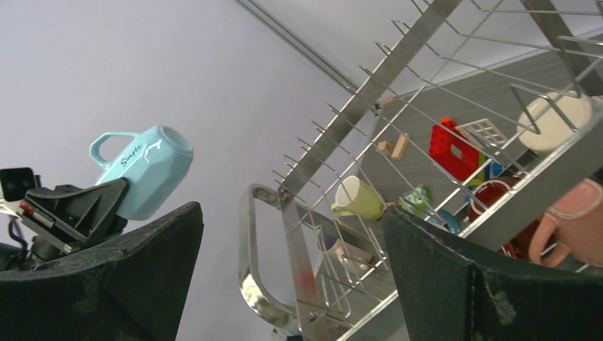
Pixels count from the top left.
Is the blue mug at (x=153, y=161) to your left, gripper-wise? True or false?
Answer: True.
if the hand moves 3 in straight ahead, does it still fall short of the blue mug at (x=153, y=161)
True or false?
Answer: True.
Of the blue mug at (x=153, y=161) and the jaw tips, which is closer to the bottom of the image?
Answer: The jaw tips.
